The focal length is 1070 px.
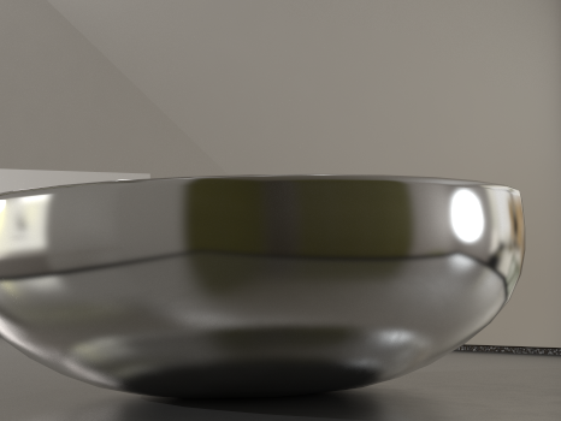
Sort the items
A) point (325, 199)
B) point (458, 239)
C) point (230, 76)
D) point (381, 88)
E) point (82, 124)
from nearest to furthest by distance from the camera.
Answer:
point (325, 199)
point (458, 239)
point (82, 124)
point (230, 76)
point (381, 88)

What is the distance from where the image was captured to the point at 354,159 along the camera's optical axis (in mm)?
4554

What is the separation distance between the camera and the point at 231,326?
1.53 feet

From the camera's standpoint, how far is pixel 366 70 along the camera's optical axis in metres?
4.63

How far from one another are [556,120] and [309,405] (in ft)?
16.2

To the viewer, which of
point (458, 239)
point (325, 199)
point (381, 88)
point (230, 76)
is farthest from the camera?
point (381, 88)

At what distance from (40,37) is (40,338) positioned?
3489 mm

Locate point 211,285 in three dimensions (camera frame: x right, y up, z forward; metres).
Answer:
(-0.03, -0.03, 0.46)

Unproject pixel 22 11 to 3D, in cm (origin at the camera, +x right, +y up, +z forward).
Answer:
(-92, 71, 382)

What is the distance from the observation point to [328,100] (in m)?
4.51

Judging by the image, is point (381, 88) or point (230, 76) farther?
point (381, 88)

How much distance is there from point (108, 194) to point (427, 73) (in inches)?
175

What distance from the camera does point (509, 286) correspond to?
21.7 inches

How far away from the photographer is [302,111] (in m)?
4.43

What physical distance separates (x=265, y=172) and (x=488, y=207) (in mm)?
3803

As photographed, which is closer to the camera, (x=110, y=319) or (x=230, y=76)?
(x=110, y=319)

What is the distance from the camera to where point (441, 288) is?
1.61ft

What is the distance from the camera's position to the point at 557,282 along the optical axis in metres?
5.15

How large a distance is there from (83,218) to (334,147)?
4052mm

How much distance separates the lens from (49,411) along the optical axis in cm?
52

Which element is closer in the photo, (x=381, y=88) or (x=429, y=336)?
(x=429, y=336)

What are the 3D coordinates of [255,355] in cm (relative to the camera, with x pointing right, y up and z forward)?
(-1, -7, 48)

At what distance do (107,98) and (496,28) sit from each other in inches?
80.6
